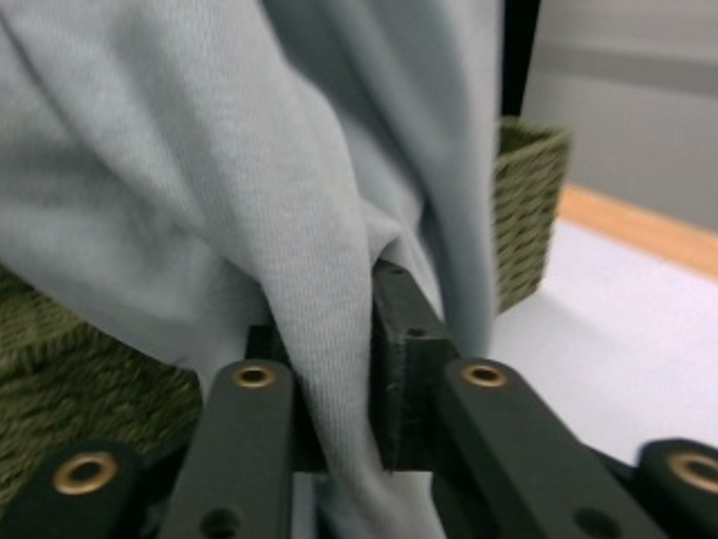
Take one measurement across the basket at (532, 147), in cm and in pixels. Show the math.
Real size ≈ 11.9 cm
Edges: (511, 305), (536, 127)
Size in pixels = √((536 - 511)² + (305 - 127)²) = 180 px
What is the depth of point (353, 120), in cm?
12.1
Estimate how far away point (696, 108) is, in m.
1.162
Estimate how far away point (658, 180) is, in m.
1.289
